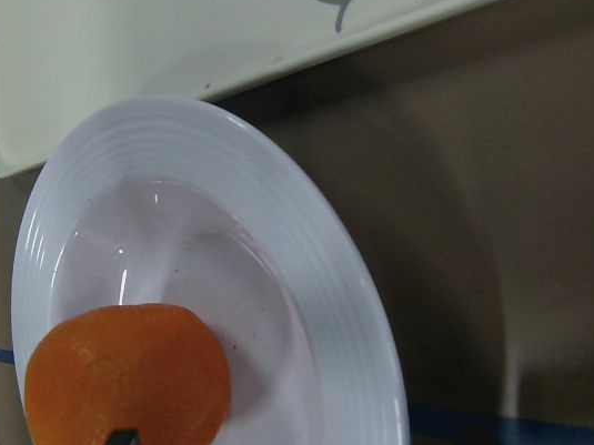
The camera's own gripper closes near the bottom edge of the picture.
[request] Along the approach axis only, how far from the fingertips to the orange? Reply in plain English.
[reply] In the pointing direction, the distance still to close between the jaws and the orange is 1.0 centimeters.
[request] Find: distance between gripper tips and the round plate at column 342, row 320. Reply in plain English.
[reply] Measured at the fingertips, my distance to the round plate is 4.2 centimeters.
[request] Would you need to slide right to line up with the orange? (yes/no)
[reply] no
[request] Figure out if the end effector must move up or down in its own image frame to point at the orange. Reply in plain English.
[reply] To point right at the orange, the image-frame shift for the gripper is up.
